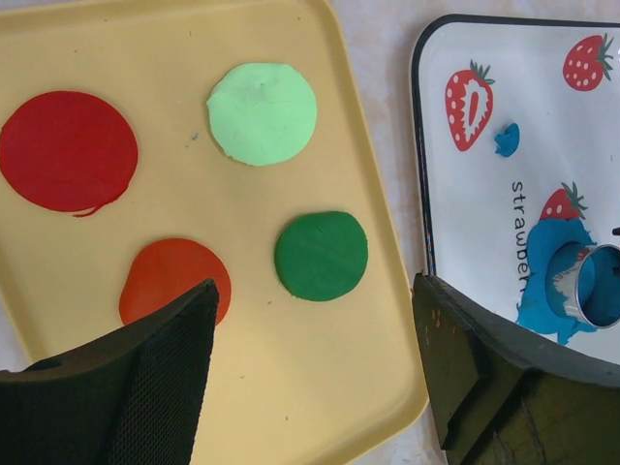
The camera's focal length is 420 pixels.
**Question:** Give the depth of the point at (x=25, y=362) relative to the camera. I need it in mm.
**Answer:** Its depth is about 219 mm.

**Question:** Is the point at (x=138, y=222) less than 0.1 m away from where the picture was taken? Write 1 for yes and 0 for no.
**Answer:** 0

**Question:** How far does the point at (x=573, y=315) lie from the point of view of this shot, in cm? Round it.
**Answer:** Somewhere near 33 cm.

